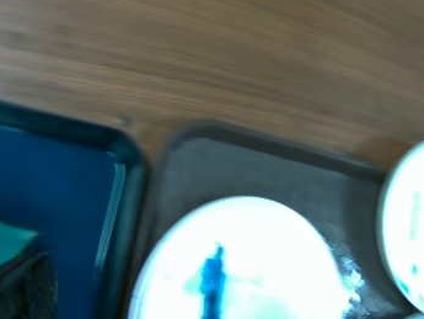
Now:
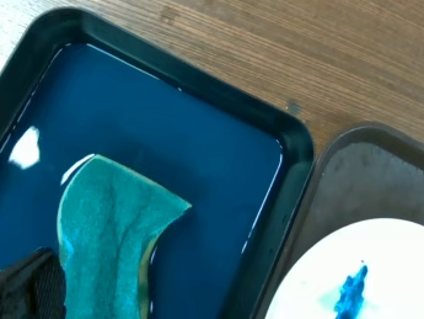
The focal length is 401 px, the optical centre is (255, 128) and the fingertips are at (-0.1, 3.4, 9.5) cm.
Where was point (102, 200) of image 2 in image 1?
out of view
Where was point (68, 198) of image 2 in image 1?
out of view
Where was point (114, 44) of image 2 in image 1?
out of view
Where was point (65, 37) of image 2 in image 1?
out of view
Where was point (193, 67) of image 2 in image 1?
[7, 103]
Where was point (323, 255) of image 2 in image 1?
[178, 245]
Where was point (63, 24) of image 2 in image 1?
out of view
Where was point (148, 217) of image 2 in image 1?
out of view
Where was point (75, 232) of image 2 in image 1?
out of view
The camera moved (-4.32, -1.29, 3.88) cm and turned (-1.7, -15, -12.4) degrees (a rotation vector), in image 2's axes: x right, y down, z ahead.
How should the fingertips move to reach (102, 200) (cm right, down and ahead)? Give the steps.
Match in image 1: out of view, so can't triangulate
Estimated depth ≈ 22.7 cm
Right of the camera = (x − centre x) × depth ÷ focal length = (102 − 255) × 22.7 ÷ 401 = -8.7 cm
Down from the camera = (y − centre y) × depth ÷ focal length = (200 − 128) × 22.7 ÷ 401 = 4.1 cm
Offset = (right, down, depth) − fingertips = (-8.7, 4.1, 22.7) − (-0.1, 3.4, 9.5) = (-8.6, 0.7, 13.2) cm
Between the fingers? no
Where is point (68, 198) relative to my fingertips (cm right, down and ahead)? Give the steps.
Match in image 1: out of view, so can't triangulate
Estimated depth ≈ 22.3 cm
Right of the camera = (x − centre x) × depth ÷ focal length = (68 − 255) × 22.3 ÷ 401 = -10.4 cm
Down from the camera = (y − centre y) × depth ÷ focal length = (198 − 128) × 22.3 ÷ 401 = 3.9 cm
Offset = (right, down, depth) − fingertips = (-10.4, 3.9, 22.3) − (-0.1, 3.4, 9.5) = (-10.3, 0.5, 12.8) cm
Between the fingers? no
